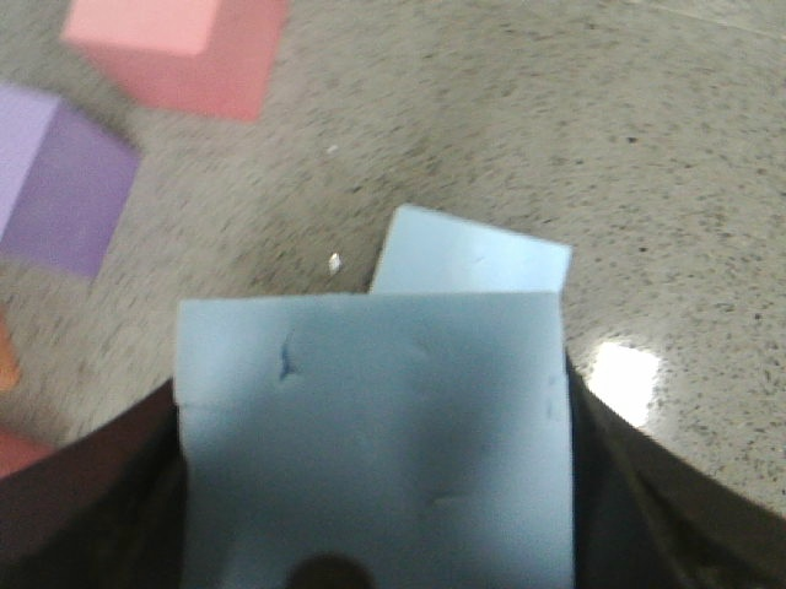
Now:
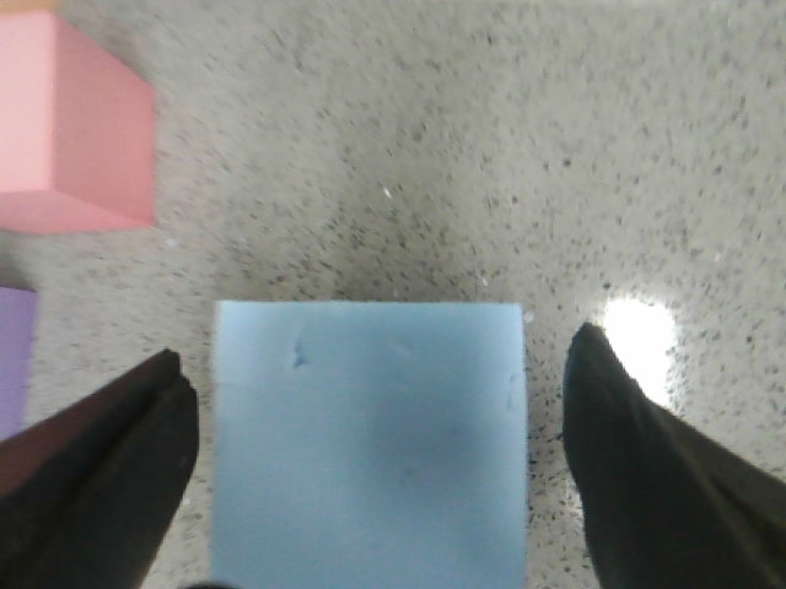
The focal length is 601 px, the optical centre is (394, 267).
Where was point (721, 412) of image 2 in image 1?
[720, 375]
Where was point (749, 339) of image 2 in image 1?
[757, 316]
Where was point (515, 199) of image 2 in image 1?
[579, 161]
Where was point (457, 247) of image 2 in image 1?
[520, 192]
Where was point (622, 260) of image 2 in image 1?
[660, 230]
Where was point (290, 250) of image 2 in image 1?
[370, 167]
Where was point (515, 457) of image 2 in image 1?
moved
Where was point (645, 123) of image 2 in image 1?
[706, 121]
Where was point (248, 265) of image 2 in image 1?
[330, 173]
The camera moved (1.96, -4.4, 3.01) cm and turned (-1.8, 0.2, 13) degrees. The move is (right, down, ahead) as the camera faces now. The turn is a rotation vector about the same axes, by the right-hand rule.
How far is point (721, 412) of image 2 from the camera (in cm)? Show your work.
Same point in image 1: (720, 375)
Lens distortion: small
With the camera's turn undone = (720, 375) rotated by (1.8, -0.2, -13) degrees = (730, 280)
Parallax in y = 280 − 412 = -132 px
Pixels from centre = 280 − 267 = 13 px
Depth = (focal length × move down − pixels from centre × move ahead) / parallax = (601 × (-4.4) − 13 × 3.01) / (-132) = (-2644.4 − 39.13) / (-132) = -2683.53 / (-132) = 20.3 cm
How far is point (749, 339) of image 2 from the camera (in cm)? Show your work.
Same point in image 1: (757, 316)
Lens distortion: small
With the camera's turn undone = (757, 316) rotated by (1.8, -0.2, -13) degrees = (754, 215)
Parallax in y = 215 − 339 = -124 px
Pixels from centre = 215 − 267 = -52 px
Depth = (focal length × move down − pixels from centre × move ahead) / parallax = (601 × (-4.4) − (-52) × 3.01) / (-124) = (-2644.4 − (-156.52)) / (-124) = -2487.88 / (-124) = 20.1 cm
